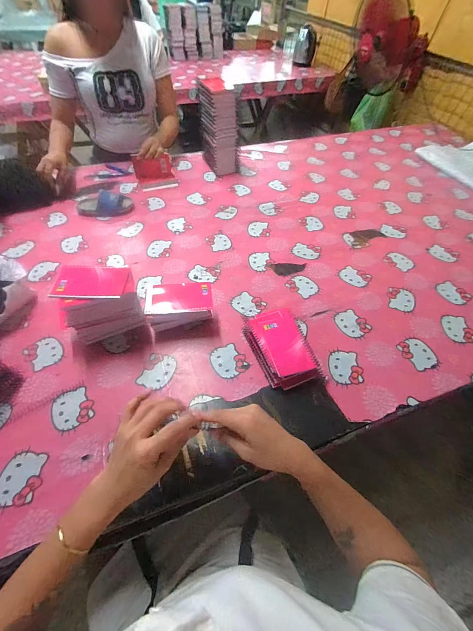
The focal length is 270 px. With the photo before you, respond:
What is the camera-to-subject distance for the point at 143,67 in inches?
39.02

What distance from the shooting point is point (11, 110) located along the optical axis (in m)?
1.579

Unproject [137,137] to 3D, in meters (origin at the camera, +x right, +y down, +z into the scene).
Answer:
(-0.401, -0.717, 1.103)

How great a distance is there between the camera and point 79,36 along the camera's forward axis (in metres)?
0.935

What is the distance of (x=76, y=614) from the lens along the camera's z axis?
561mm

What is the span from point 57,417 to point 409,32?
2151 millimetres

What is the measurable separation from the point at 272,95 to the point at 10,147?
6.627ft

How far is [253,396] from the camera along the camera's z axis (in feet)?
1.837

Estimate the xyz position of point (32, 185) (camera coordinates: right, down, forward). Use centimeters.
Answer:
(-67.8, -43.2, 90.8)

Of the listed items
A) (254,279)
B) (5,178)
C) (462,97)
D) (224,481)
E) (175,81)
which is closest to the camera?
(224,481)

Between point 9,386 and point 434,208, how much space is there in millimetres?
1391

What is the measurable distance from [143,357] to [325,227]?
70.0cm

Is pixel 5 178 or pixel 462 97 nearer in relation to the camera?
pixel 5 178

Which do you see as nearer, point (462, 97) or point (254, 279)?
point (254, 279)

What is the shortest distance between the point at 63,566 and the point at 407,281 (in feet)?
2.957

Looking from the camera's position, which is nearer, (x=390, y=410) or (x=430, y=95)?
(x=390, y=410)

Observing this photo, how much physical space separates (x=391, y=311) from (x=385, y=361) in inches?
6.24

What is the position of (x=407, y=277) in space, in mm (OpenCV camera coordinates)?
(487, -109, 778)

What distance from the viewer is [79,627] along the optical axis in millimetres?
552

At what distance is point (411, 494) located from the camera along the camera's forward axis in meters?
1.532

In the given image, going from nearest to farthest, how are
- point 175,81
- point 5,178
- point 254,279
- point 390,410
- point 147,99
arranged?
point 390,410 < point 254,279 < point 5,178 < point 147,99 < point 175,81

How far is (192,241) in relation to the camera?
0.845m

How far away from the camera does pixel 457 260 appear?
32.68 inches
